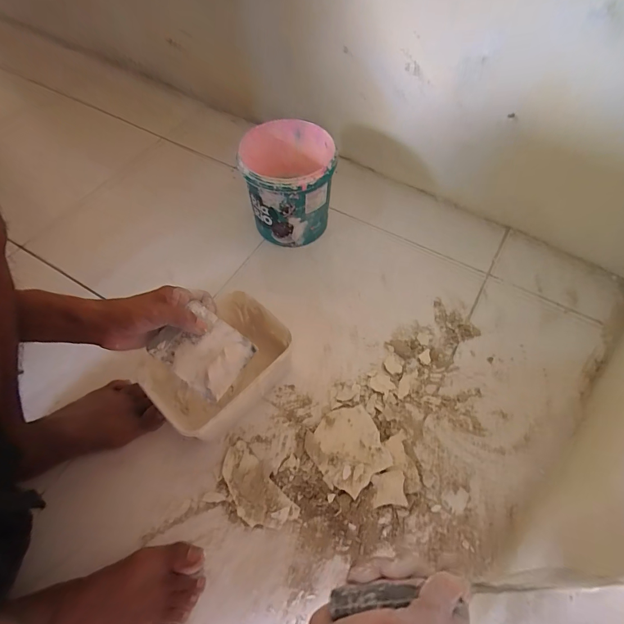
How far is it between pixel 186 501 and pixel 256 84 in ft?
2.993

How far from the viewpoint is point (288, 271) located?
0.757m

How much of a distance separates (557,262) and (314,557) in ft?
2.108

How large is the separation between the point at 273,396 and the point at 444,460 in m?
0.262

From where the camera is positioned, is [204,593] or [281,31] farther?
[281,31]

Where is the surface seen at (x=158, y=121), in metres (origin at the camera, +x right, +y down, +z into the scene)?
(-0.409, -0.506, 0.967)

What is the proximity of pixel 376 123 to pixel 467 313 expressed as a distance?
1.458 ft

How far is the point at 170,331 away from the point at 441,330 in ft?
1.391

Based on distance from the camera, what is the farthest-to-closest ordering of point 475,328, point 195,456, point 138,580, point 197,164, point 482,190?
point 197,164, point 482,190, point 475,328, point 195,456, point 138,580

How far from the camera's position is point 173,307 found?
0.414m

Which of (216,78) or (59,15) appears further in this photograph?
(59,15)

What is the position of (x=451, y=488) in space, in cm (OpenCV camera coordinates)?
(18.8, 23.9, 49.1)

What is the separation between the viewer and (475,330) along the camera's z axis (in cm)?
60.8

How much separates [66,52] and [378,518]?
5.137 ft

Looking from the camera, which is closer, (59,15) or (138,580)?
(138,580)

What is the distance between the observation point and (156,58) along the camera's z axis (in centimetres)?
101.6

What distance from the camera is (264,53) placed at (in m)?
0.828

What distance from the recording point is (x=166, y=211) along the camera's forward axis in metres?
0.903

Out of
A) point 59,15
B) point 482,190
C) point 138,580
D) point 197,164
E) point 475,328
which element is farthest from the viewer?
point 59,15

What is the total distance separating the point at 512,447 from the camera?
51.7cm

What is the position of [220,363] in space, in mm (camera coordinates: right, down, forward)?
(-103, 57, 405)

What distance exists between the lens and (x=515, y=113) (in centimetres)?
58.5

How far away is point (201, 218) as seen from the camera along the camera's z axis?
867 mm
